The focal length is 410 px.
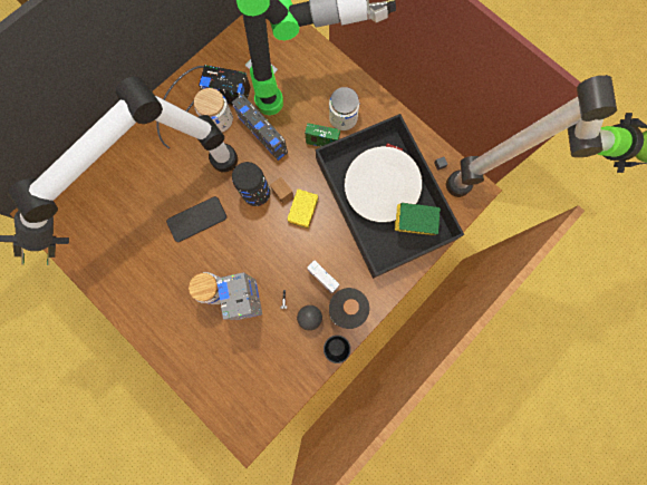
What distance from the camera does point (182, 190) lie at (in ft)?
3.900

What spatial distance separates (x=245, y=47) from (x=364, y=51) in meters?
0.642

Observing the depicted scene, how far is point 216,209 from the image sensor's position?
116.8 cm

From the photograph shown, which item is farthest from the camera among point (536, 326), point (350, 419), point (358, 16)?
point (536, 326)

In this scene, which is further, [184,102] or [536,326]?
[536,326]

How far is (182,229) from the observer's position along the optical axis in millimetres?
1159

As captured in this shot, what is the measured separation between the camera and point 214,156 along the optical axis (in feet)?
3.694

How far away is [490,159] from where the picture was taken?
38.06 inches

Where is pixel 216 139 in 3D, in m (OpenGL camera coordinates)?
(-0.262, 0.252, -1.023)

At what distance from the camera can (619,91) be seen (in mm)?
2028

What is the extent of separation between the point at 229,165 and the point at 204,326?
44.5cm

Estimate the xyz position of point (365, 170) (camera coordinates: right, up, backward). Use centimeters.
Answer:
(11.5, 20.0, -113.6)

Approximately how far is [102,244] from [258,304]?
47.6 centimetres

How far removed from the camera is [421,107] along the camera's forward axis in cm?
172.1

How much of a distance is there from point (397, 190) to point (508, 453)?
1.321 m

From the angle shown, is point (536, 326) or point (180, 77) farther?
point (536, 326)

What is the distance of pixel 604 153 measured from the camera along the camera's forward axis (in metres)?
0.836

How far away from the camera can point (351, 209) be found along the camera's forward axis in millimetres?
1170

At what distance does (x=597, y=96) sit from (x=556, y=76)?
49.0 cm

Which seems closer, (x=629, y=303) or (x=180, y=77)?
(x=180, y=77)

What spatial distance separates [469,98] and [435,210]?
60.8 centimetres

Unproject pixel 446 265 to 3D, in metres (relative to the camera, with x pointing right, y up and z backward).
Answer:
(0.561, -0.106, -1.874)

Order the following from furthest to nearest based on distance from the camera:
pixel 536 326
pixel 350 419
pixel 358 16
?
pixel 536 326 > pixel 350 419 > pixel 358 16
